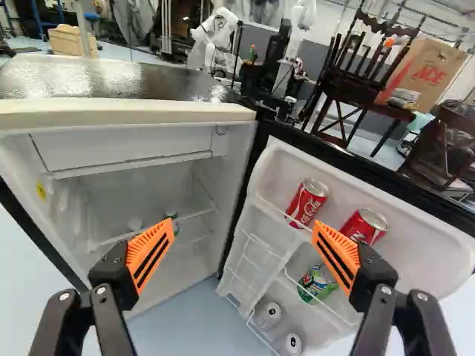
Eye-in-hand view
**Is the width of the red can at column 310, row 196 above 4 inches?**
No

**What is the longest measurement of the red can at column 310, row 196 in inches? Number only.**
3.6

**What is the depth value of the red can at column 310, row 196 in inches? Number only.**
13.3

